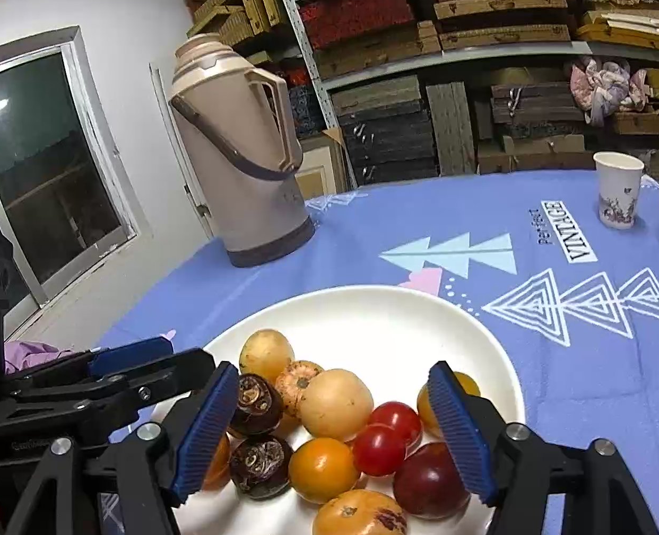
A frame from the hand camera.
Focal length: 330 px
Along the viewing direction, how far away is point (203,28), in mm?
1268 millimeters
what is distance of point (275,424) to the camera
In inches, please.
6.9 inches
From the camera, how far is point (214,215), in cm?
50.1 centimeters
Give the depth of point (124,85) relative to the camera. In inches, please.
43.9 inches
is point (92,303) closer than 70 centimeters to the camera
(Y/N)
N
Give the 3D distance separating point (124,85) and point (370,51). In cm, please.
110.4 centimeters
